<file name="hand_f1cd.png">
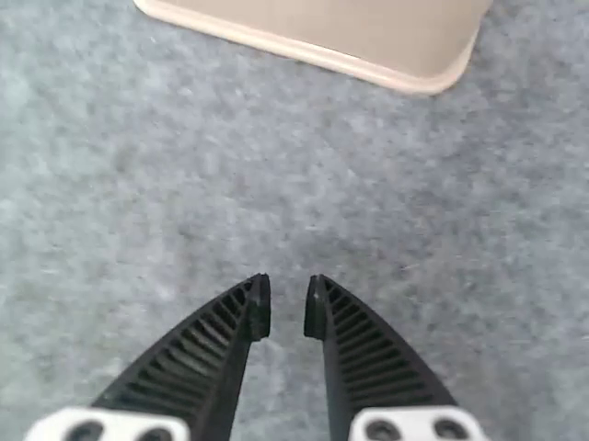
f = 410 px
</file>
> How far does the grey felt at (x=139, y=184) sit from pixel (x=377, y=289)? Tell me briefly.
Roughly 9.8 centimetres in a straight line.
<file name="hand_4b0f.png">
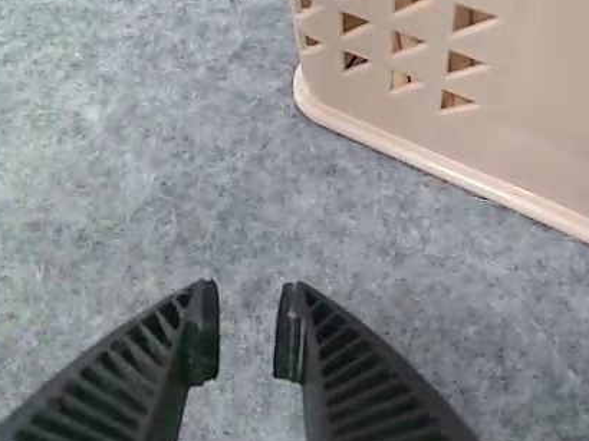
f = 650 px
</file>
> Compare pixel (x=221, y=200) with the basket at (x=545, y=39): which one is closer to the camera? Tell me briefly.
Looks like the basket at (x=545, y=39).
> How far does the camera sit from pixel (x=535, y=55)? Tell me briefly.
Around 14.6 centimetres.
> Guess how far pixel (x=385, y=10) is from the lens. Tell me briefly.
16.2 centimetres.
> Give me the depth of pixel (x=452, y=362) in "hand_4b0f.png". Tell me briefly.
Roughly 17.8 centimetres.
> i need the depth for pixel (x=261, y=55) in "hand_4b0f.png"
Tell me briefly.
About 23.6 centimetres.
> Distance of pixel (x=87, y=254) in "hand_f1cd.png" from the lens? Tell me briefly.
About 15.4 centimetres from the camera.
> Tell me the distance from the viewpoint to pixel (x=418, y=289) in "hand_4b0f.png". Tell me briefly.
18.8 centimetres from the camera.
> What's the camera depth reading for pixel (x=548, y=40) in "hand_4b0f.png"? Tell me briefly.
About 14.0 centimetres.
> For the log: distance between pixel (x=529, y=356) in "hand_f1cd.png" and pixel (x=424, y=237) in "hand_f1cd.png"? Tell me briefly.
I get 5.3 centimetres.
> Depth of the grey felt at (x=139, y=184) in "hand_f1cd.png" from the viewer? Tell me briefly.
Roughly 15.9 centimetres from the viewpoint.
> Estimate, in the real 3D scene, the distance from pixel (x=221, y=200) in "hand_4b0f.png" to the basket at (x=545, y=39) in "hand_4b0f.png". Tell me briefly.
Somewhere around 10.8 centimetres.
